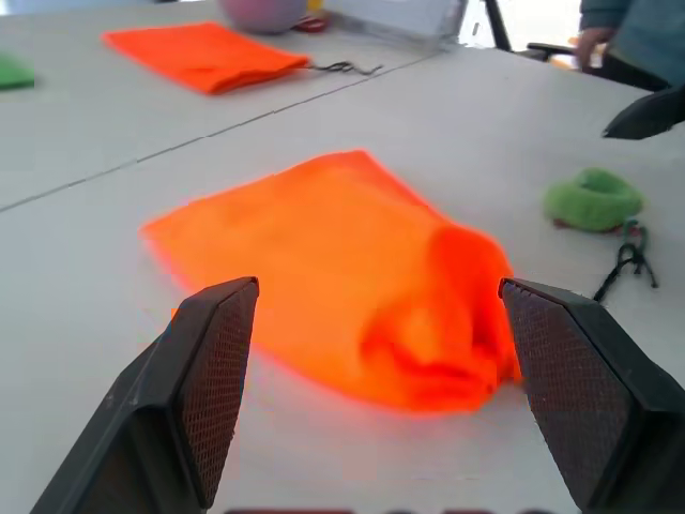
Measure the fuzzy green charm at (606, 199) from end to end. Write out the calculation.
Real size ≈ 6.5 cm
Edges: (544, 199), (643, 199)
Size in the image = 643 - 544 = 99 px
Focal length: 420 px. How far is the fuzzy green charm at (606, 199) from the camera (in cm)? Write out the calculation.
Depth = focal length × real size / size in the image = 420 × 6.5 / 99 = 27.6 cm
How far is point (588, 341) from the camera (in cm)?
6.9
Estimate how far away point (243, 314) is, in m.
0.092
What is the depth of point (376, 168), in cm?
27.8
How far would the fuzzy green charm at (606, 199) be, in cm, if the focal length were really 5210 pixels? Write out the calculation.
Depth = focal length × real size / size in the image = 5210 × 6.5 / 99 = 342.1 cm
